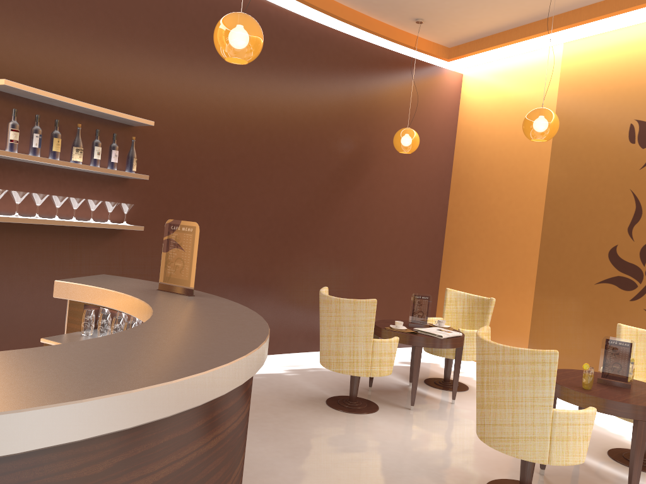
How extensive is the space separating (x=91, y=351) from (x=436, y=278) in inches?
245

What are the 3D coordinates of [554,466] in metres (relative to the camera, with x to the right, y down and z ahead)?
(1.69, 1.64, 4.09)

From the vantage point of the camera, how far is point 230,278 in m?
5.71

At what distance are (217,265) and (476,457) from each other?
2959 mm

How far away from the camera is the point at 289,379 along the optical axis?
5619 mm

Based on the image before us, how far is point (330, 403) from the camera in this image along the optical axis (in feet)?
16.3

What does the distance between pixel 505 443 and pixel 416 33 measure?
199 inches

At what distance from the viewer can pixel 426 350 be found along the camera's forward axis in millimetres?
5981

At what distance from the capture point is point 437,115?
24.0ft

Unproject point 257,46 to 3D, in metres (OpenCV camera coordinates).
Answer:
(-0.39, -1.16, 3.30)

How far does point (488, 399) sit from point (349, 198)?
3.65 metres

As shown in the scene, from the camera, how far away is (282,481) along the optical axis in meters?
3.40

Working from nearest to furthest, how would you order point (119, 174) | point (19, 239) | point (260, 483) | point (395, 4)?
1. point (260, 483)
2. point (19, 239)
3. point (119, 174)
4. point (395, 4)

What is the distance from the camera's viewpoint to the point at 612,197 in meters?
5.58

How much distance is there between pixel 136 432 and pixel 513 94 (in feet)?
20.9

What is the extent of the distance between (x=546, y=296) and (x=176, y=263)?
4.44 metres

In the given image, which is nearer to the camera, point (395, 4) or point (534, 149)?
point (395, 4)

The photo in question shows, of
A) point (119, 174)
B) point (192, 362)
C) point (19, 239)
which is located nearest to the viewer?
point (192, 362)

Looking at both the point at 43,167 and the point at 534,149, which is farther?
the point at 534,149

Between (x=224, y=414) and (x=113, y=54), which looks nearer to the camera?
(x=224, y=414)

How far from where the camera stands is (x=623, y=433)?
16.5ft

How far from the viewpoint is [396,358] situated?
23.2ft

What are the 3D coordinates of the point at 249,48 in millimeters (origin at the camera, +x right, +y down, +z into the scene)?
(-430, -1134, 3270)
